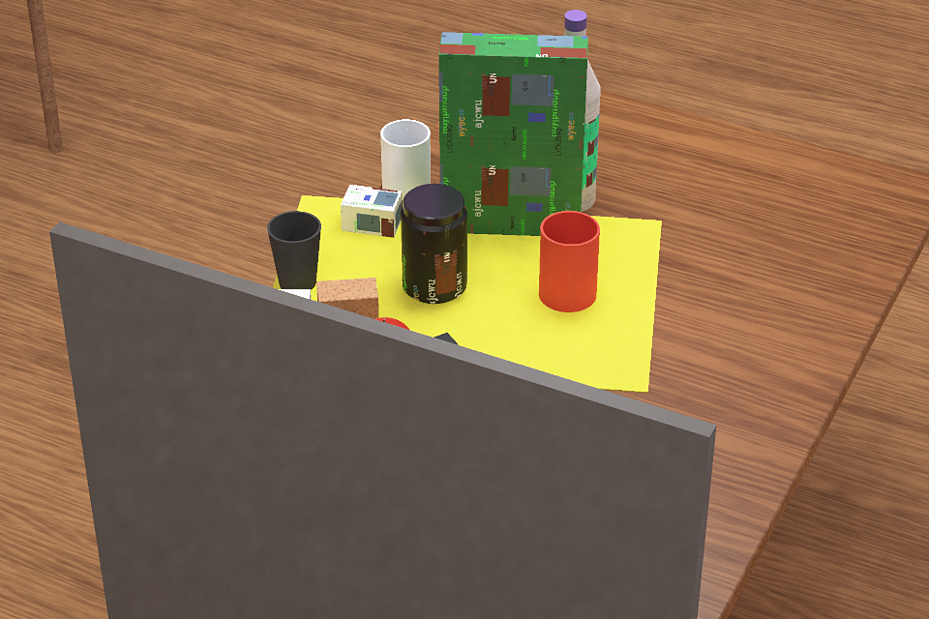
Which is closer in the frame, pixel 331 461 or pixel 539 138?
pixel 331 461

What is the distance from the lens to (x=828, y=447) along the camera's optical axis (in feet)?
11.360

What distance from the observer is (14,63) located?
14.506 feet

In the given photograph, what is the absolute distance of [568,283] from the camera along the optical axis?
2.745 m

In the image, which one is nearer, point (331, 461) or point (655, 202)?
point (331, 461)

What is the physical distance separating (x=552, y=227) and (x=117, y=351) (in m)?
0.693

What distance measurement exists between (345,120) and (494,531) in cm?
214.6

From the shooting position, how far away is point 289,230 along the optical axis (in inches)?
110.52

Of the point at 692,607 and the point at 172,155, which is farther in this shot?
the point at 172,155

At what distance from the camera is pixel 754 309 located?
9.133 feet

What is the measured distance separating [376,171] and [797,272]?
1.420 metres

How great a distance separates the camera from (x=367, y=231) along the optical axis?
291.0cm

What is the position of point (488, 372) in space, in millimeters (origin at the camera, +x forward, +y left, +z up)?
(2080, -24, -64)

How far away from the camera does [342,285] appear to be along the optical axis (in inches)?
107.36

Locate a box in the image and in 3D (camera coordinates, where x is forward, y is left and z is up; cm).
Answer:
(371, 211), at (288.7, 13.0, 13.7)

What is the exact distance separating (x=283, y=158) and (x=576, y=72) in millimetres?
1487

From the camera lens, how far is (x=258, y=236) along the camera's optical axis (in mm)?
3931

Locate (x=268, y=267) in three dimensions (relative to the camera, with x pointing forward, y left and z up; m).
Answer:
(3.854, 0.364, 0.078)

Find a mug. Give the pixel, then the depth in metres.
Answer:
(569,261), 2.723 metres
